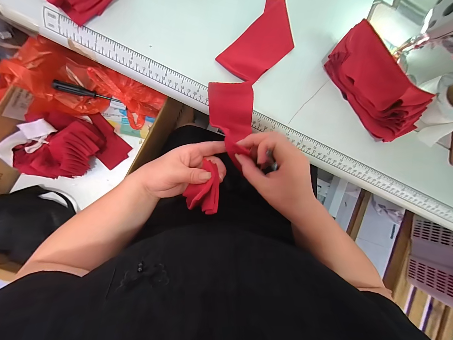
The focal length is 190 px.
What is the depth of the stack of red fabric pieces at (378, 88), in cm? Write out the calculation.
Edges: (338, 43), (414, 129)
Real size ≈ 17.6 cm
Apparent size = √((414 − 338)² + (129 − 43)²) = 115 px
Distance = focal length × real size / apparent size = 190 × 17.6 / 115 = 29.1 cm
